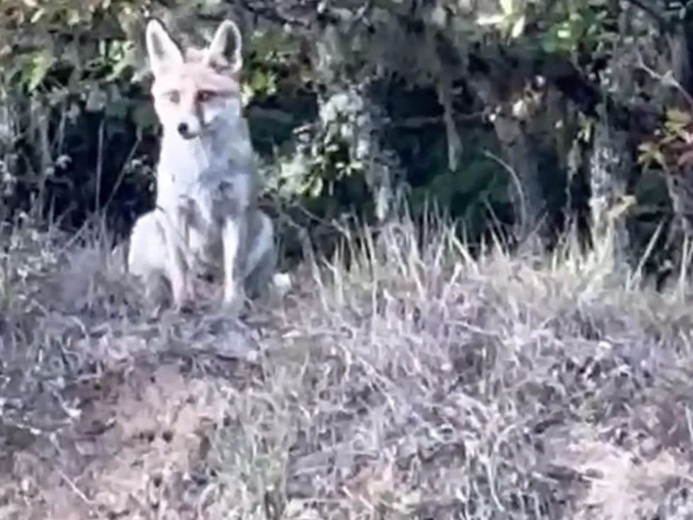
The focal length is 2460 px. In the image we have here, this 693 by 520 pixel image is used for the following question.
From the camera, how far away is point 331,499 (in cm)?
798

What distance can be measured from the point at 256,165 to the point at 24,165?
1730mm

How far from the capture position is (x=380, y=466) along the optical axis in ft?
26.5

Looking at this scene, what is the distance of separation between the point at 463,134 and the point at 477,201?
306 mm

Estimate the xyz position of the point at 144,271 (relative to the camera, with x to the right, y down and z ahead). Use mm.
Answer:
(-767, 45, 9325)

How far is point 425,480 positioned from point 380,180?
292 centimetres

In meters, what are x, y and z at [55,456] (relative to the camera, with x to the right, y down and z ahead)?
(-0.99, 0.66, 8.31)

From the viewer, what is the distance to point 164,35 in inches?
362

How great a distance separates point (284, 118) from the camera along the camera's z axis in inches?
441

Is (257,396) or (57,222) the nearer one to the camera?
(257,396)

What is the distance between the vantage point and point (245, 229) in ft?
30.3

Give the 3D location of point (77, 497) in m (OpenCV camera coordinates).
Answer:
(-0.90, 0.79, 8.17)

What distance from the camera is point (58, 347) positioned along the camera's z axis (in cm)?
872

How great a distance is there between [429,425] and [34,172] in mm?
3598

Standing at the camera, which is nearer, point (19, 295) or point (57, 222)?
point (19, 295)

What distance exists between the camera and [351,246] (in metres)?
9.95

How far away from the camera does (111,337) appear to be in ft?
29.0

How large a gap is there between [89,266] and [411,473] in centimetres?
209

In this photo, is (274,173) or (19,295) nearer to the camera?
(19,295)

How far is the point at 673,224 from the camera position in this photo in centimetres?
1050

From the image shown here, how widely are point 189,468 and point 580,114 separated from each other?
3.13 metres
